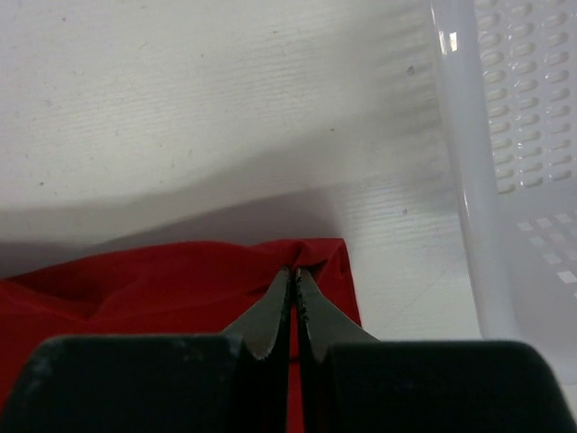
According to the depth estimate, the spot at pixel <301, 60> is 21 centimeters from the camera.
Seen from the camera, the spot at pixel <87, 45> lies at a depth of 22 centimeters.
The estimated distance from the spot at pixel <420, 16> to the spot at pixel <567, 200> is 14 centimeters.
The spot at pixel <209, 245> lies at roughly 24 centimeters from the camera.
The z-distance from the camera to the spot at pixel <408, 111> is 21 centimeters.
